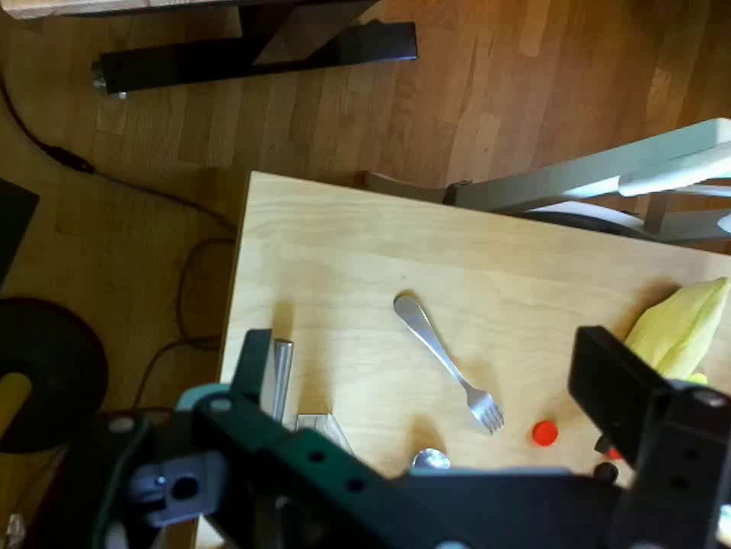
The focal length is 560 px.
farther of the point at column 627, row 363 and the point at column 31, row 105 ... The point at column 31, row 105
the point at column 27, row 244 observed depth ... 118.0 cm
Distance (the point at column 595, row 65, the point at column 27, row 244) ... 146.1 cm
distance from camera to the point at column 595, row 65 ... 151.2 cm
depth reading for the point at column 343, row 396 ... 61.9 cm
